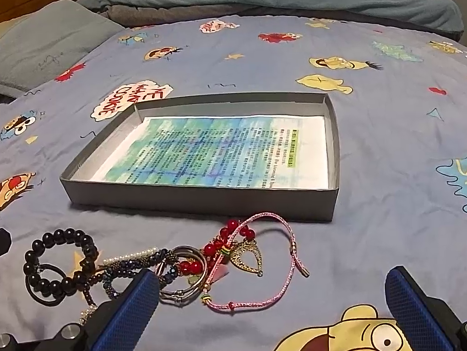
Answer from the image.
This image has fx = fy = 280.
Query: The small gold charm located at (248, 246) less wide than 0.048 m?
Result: Yes
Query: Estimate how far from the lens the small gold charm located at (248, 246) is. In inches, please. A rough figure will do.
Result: ~9 in
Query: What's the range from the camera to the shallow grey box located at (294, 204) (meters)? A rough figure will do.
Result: ~0.23 m
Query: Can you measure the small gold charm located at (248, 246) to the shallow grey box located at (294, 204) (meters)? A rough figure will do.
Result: ~0.05 m
